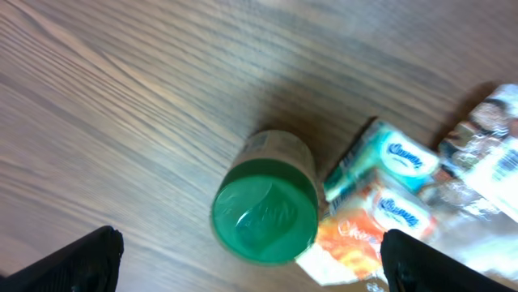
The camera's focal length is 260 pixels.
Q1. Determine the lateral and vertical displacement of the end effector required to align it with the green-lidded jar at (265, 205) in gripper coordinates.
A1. 0.5 centimetres to the right; 2.4 centimetres down

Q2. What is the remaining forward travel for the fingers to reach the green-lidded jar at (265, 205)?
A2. 5.2 centimetres

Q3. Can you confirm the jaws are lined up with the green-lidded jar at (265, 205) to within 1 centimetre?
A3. no

